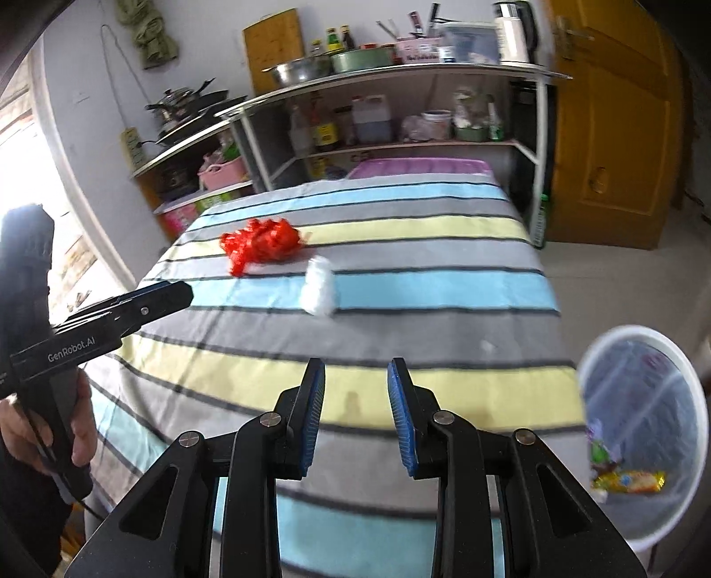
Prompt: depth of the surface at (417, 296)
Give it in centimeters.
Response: 23.1cm

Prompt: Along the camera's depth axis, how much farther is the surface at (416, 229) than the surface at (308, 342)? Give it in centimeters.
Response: 8.2cm

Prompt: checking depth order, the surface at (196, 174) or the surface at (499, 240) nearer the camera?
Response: the surface at (499, 240)

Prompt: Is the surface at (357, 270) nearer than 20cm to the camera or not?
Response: no

